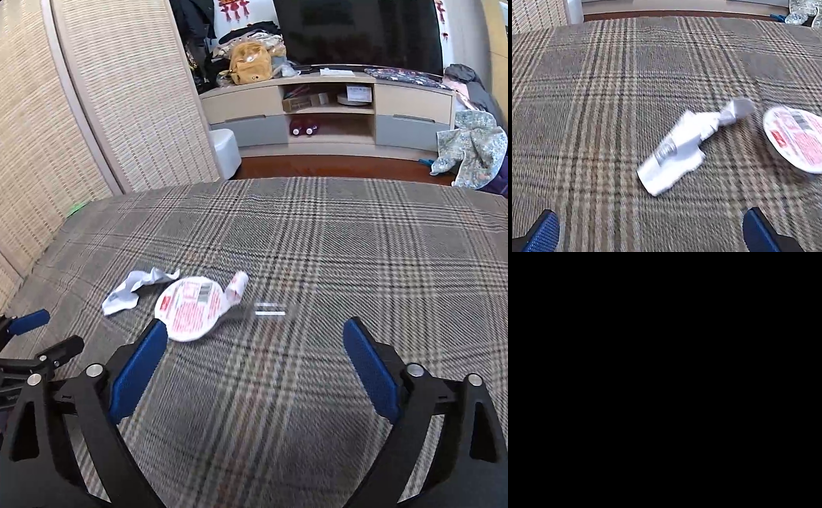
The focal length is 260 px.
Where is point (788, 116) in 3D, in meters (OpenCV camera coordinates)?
(0.103, -0.009, 0.203)

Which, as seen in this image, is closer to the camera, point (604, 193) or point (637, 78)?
point (604, 193)

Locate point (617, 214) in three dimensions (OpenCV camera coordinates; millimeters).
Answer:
(-32, 58, 161)

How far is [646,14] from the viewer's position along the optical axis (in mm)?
1301

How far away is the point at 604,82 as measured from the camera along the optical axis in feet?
0.830

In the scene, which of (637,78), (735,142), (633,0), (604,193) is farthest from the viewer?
(633,0)

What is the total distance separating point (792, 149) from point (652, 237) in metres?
0.117

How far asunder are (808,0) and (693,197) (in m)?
1.502

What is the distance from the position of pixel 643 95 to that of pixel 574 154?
0.085m

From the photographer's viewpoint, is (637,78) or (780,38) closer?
(637,78)

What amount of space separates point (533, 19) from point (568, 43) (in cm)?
47.7

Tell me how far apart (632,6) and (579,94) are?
122.0 cm

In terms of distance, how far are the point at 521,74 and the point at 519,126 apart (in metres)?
0.088

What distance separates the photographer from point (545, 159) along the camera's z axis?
0.188 m

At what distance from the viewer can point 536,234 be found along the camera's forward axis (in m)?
0.086

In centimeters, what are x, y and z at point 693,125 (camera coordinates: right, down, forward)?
(1.9, 0.0, 18.4)

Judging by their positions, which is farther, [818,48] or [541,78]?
[818,48]

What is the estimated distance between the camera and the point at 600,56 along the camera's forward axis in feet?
0.940

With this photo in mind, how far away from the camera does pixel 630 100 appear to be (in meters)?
0.235

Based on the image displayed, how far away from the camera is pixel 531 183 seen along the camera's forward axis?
0.172 m

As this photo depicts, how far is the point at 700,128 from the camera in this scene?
0.608 feet

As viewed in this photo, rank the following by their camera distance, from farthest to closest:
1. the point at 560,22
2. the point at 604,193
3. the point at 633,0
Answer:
the point at 633,0, the point at 560,22, the point at 604,193

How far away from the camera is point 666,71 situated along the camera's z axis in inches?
10.49
